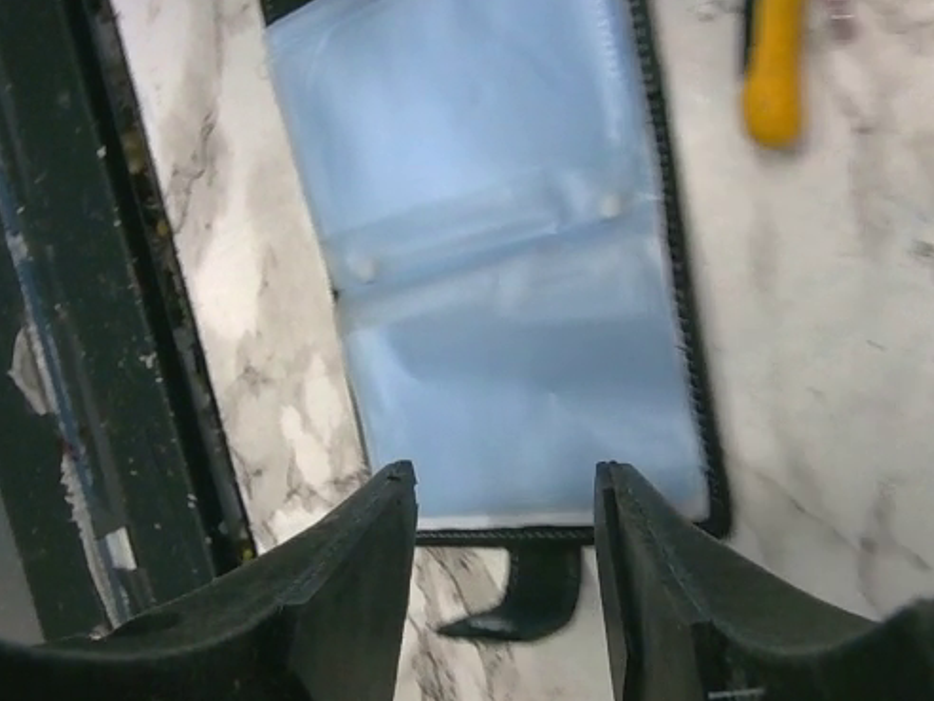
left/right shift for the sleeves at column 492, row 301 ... Left 0.005 metres.
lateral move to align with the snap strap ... Right 0.004 metres.
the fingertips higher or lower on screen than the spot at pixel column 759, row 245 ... Lower.
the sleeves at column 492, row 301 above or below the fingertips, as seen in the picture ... Above.
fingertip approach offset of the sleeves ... 0.056 metres.
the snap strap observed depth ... 0.197 metres.
